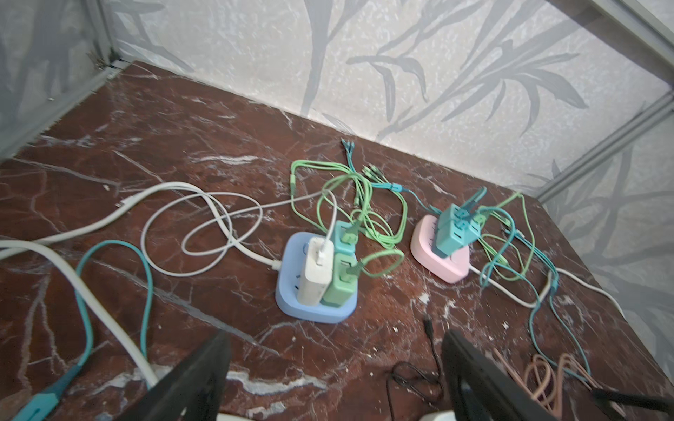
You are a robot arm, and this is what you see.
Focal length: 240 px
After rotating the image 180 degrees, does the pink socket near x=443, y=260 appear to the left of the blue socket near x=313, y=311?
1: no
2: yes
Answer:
2
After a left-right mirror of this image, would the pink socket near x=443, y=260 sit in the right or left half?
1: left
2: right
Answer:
1
